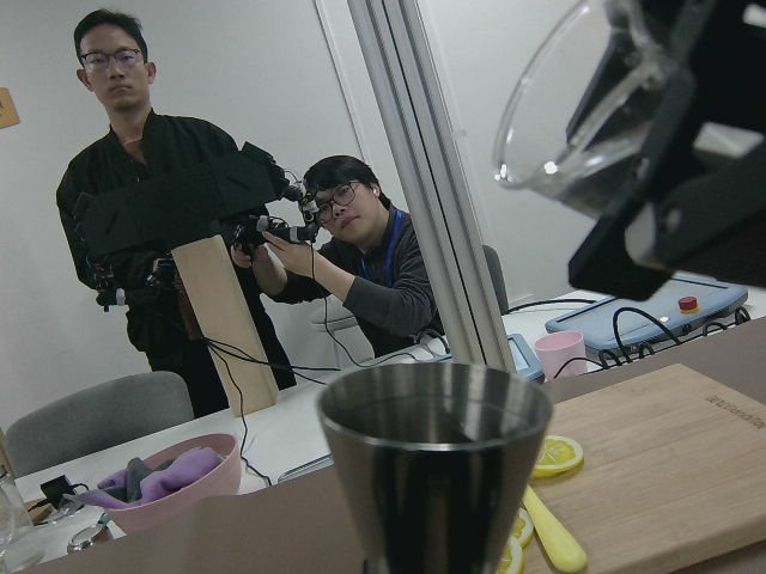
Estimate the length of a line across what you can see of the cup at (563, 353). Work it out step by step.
True size ≈ 6.8 cm
Edge pixels: (538, 358), (584, 350)
Apparent size = √((584 - 538)² + (358 - 350)²) = 47 px
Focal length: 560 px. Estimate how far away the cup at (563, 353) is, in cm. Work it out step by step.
Distance = focal length · true size / apparent size = 560 · 6.8 / 47 = 81.0 cm
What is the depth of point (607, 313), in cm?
106.2
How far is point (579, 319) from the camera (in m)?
1.08
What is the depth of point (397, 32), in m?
0.55
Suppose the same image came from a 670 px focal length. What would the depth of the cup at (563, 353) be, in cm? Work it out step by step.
Distance = focal length · true size / apparent size = 670 · 6.8 / 47 = 96.9 cm
